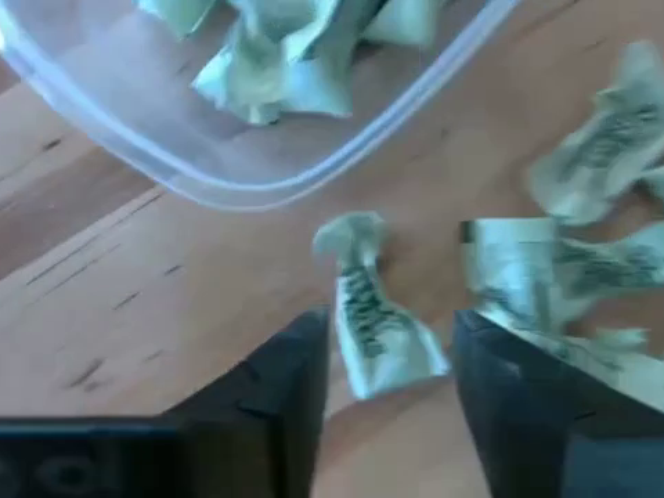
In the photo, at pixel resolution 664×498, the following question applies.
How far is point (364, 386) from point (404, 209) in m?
0.055

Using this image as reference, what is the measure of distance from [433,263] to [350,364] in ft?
0.132

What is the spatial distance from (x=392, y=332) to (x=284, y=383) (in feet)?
0.223

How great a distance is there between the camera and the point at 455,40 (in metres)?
0.131

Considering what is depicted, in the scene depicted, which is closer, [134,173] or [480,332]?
[480,332]

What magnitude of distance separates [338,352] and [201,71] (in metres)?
0.093

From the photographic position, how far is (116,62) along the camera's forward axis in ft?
0.433

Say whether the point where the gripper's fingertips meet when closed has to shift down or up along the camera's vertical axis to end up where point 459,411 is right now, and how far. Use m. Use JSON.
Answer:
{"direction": "down", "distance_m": 0.032}

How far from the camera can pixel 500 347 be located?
83 millimetres

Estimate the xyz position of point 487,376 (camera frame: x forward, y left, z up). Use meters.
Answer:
(0.086, -0.031, -0.025)

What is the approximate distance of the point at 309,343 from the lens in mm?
85

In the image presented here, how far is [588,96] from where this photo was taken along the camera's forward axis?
13.2 cm

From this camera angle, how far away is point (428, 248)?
0.137m

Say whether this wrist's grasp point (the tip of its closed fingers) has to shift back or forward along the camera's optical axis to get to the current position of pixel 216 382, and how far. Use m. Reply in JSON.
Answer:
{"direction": "back", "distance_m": 0.039}

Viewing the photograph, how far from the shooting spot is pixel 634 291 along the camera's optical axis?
0.435 feet

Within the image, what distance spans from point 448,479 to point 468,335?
75mm

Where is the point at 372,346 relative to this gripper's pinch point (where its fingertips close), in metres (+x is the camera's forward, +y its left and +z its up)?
(0.024, 0.004, -0.009)

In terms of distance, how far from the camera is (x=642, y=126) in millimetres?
128

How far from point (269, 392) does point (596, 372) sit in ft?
0.327

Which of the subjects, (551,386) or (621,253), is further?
(621,253)

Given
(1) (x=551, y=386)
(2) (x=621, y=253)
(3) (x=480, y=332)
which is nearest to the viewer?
(1) (x=551, y=386)

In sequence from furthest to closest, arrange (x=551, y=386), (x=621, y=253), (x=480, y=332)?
(x=621, y=253) > (x=480, y=332) > (x=551, y=386)

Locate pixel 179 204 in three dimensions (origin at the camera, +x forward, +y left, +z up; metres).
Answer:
(0.136, 0.045, 0.013)

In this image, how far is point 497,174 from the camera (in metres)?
0.135

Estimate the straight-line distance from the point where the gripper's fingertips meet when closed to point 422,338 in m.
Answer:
0.026

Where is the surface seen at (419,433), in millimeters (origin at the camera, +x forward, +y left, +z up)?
(143, -29, -60)
